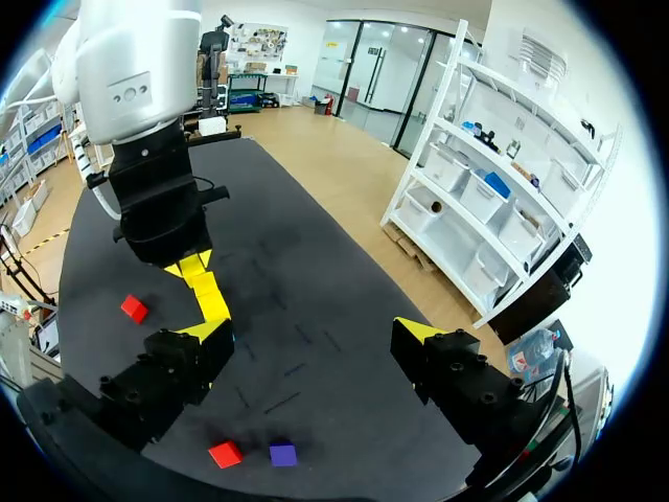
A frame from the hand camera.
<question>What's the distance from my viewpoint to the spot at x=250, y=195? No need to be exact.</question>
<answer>It's roughly 52 cm from the lens.</answer>
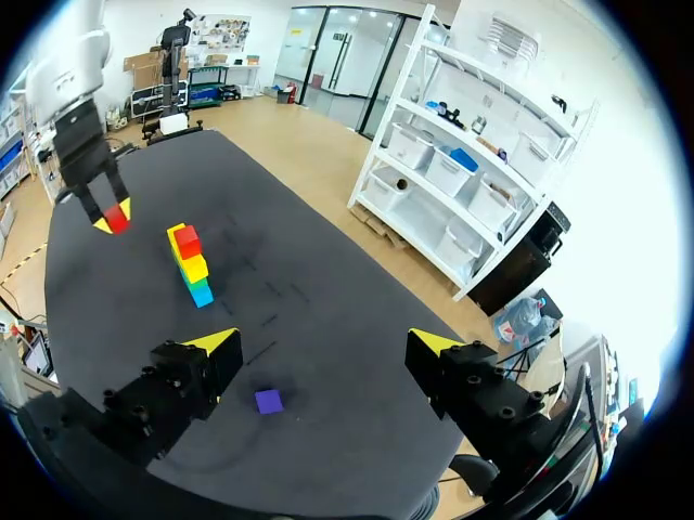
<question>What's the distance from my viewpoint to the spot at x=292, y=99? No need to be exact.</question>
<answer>It's roughly 338 cm from the lens.</answer>
